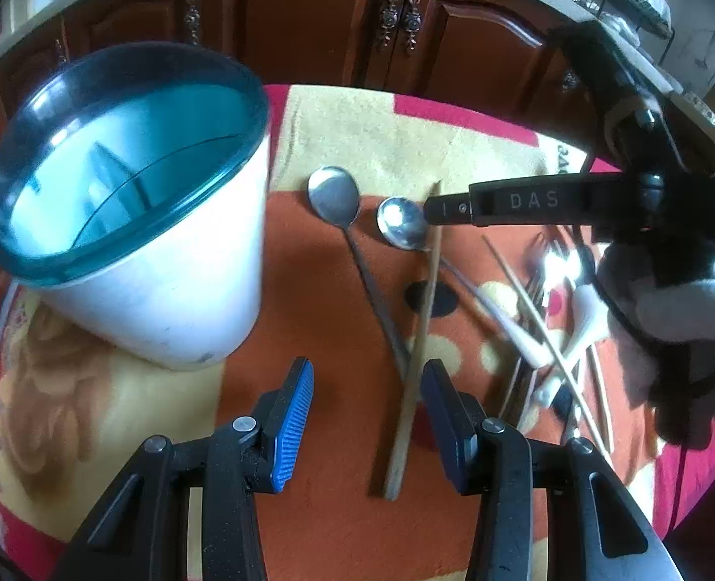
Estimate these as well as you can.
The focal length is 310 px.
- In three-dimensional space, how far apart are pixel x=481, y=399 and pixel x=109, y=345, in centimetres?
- 23.2cm
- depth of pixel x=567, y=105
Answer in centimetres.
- 54.1cm
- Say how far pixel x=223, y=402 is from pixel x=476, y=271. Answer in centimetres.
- 18.8cm
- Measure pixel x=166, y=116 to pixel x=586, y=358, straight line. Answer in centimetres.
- 31.2cm
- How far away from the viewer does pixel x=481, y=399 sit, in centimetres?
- 16.6cm
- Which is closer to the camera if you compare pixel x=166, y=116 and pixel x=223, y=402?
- pixel x=166, y=116
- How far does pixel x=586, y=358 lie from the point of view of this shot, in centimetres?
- 18.9cm
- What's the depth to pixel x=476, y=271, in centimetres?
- 21.6cm
